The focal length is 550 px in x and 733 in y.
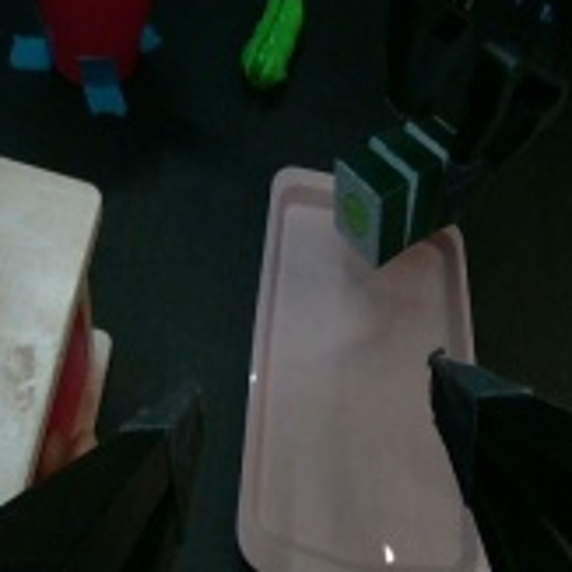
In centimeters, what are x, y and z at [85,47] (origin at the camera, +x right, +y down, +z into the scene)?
(-13.5, -12.1, 38.0)

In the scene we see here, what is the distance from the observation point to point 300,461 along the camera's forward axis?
13.00 inches

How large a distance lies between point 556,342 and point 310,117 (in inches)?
9.30

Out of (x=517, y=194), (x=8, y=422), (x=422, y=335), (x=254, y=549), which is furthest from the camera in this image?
(x=517, y=194)

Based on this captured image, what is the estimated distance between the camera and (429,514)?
33.6 cm

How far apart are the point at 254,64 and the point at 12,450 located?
31.1 cm

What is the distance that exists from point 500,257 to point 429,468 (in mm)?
162

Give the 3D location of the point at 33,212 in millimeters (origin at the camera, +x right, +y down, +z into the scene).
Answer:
(-100, -22, 221)

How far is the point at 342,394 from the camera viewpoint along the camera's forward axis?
1.166 feet

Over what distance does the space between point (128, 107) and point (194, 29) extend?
86 mm

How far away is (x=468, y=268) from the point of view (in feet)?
1.406

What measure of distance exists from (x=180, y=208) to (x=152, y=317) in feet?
0.221

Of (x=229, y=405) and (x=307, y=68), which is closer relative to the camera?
(x=229, y=405)

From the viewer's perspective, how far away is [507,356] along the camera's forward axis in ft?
1.323

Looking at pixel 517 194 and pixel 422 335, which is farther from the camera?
pixel 517 194

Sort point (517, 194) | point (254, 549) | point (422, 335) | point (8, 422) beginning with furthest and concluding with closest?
point (517, 194) > point (422, 335) > point (254, 549) > point (8, 422)

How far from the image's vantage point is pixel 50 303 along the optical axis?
0.677 feet

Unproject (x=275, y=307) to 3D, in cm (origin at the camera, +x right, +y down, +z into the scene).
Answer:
(-0.7, 1.1, 36.9)

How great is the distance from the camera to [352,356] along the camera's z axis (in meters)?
0.369

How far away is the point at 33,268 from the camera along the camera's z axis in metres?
0.211

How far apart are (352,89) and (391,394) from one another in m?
0.213

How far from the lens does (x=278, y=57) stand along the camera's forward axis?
440 millimetres

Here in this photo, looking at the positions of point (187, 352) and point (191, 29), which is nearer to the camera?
point (187, 352)
